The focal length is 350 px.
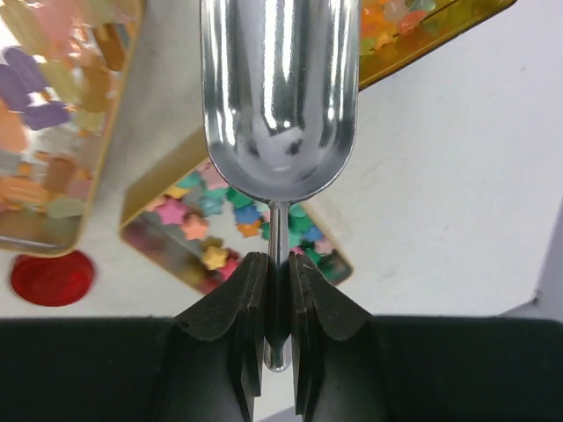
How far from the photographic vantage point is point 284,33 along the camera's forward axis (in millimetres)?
117

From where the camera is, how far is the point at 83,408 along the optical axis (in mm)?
28

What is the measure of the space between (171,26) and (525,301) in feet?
2.177

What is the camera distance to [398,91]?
0.288m

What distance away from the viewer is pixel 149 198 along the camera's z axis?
238 millimetres

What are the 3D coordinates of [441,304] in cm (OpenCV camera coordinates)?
(24.0, 14.1, 51.2)

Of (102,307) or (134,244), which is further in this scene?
(102,307)

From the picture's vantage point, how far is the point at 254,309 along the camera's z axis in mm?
85

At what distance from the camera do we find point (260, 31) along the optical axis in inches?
4.63

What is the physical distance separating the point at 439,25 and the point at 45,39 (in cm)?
25.1

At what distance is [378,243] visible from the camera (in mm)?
394

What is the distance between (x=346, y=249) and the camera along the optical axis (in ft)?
1.263

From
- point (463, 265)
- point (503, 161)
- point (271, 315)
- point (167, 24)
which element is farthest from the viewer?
point (463, 265)

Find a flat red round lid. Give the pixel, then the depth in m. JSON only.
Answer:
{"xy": [51, 279], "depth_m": 0.293}

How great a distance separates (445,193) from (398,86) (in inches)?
5.83

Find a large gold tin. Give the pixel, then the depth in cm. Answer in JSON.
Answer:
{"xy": [44, 132], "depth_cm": 22.7}

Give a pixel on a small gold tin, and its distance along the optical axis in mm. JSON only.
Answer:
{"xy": [230, 220], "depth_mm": 319}

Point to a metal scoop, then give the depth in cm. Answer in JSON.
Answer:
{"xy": [280, 97], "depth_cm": 12.4}

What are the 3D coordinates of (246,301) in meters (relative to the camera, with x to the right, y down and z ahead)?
(-0.008, 0.024, 0.088)

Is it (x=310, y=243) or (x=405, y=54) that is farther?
(x=310, y=243)

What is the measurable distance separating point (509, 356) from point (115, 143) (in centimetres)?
27.0
